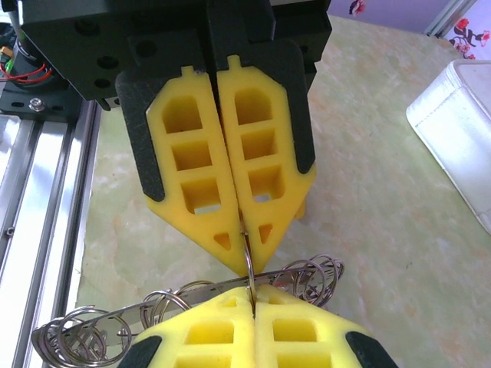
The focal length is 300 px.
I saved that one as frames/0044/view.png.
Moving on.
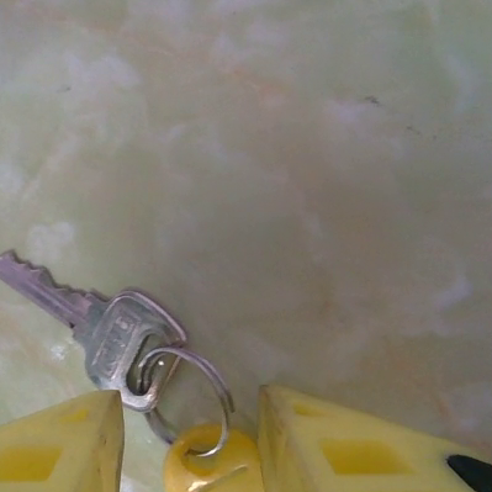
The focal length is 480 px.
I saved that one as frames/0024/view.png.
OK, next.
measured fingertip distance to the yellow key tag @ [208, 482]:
1.8 centimeters
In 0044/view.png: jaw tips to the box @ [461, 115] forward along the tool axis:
33.1 centimeters
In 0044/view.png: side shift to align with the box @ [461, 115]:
28.6 centimeters right
